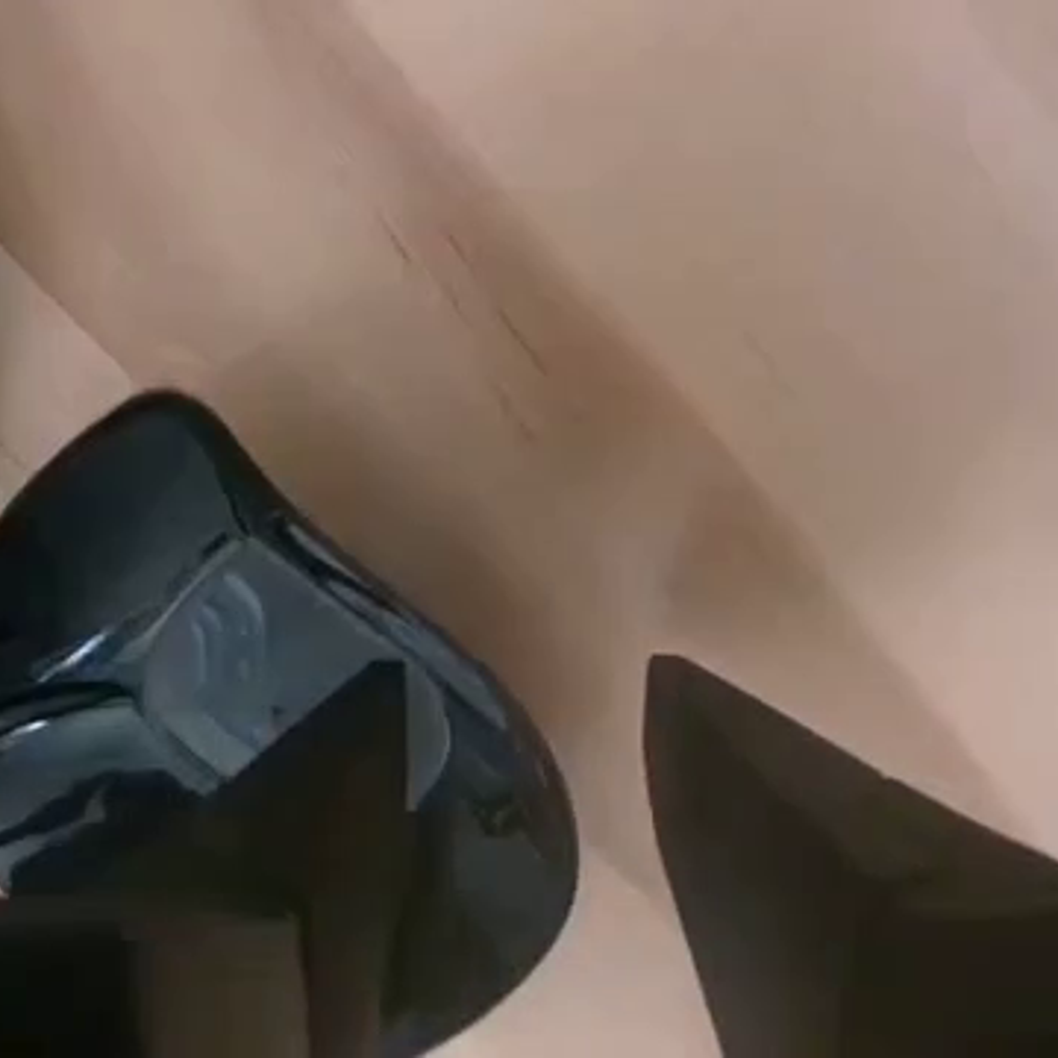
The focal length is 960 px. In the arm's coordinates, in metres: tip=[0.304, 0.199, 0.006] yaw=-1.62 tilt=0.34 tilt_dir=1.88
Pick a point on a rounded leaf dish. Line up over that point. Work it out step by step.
Rounded leaf dish: at (245, 721)
Going straight down, the gripper lands at: (538, 699)
Error right in the picture ~ -0.029 m
Error up in the picture ~ 0.000 m
Picture right, in the arm's axes = (cos(yaw), sin(yaw)) = (cos(-1.62), sin(-1.62)) = (-0.049, -0.999)
Picture up, in the arm's axes = (-sin(yaw), cos(yaw)) = (0.999, -0.049)
Move = error right * picture right + error up * picture up = -0.029 * (-0.049, -0.999) + 0.000 * (0.999, -0.049) = (0.001, 0.029) m
New position = tip + move = (0.304, 0.199) + (0.001, 0.029) = (0.305, 0.228) m
Length of the move = sqrt(0.001**2 + 0.029**2) = 0.029 m
Lined up already (within 0.02 m)? 0.029 >= 0.02, so no
